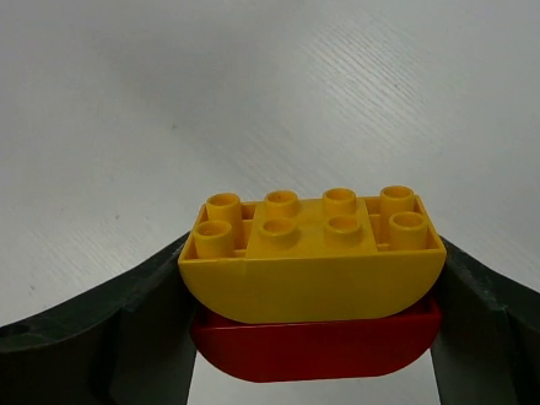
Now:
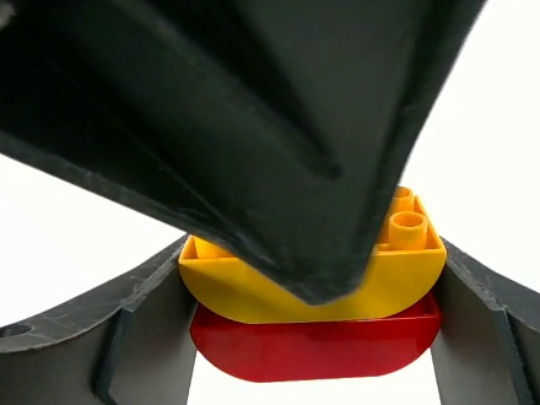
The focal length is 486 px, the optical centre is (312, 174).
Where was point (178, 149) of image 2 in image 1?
moved
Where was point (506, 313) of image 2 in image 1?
on the gripper
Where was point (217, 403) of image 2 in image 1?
hidden
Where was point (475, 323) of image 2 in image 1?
on the gripper
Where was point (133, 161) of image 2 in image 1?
moved
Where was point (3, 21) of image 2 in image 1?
out of view
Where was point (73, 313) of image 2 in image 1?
on the gripper
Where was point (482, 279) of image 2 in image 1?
on the gripper
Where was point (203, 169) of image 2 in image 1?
moved
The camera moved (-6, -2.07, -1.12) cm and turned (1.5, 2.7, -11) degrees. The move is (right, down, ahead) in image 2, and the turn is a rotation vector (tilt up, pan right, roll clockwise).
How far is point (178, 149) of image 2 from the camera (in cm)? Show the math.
In image 1: it moved, so can't triangulate
Depth ~ 7.2 cm
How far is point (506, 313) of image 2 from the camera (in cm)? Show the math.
In image 1: it moves with the camera, so can't triangulate
Depth ~ 8.2 cm
